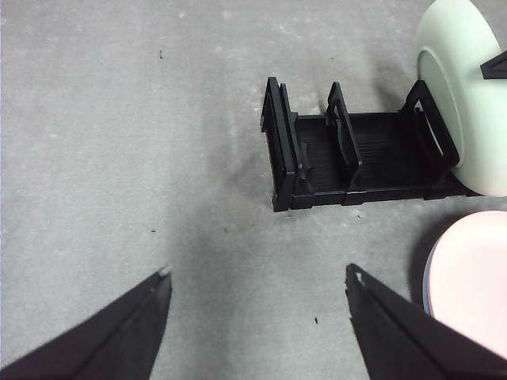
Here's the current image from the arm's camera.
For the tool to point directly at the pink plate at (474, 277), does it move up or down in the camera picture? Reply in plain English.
To face the pink plate at (474, 277) head-on, the arm should shift in its camera frame down.
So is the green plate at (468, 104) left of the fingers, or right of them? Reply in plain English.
With respect to the fingers, the green plate at (468, 104) is located on the right.
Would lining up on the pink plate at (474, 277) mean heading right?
yes
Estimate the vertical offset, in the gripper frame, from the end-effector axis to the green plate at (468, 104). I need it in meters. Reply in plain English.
To bring the jaws onto the green plate at (468, 104) vertically in the wrist view, the gripper should travel 0.034m up.
